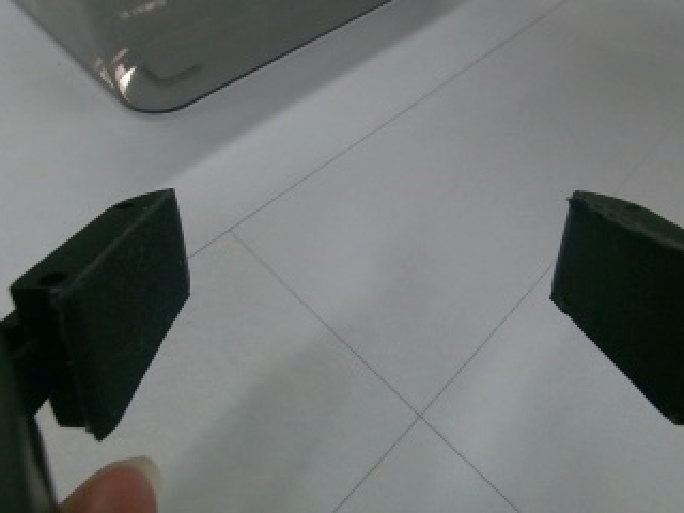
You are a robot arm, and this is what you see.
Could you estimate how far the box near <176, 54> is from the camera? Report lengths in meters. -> 0.221 meters from the camera.
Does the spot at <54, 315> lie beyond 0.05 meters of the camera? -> Yes.
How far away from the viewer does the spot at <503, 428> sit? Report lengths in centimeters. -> It's about 14.0 centimeters away.
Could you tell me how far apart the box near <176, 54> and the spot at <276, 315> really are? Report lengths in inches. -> Approximately 5.7 inches.
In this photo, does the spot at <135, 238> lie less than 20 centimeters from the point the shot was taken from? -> Yes.
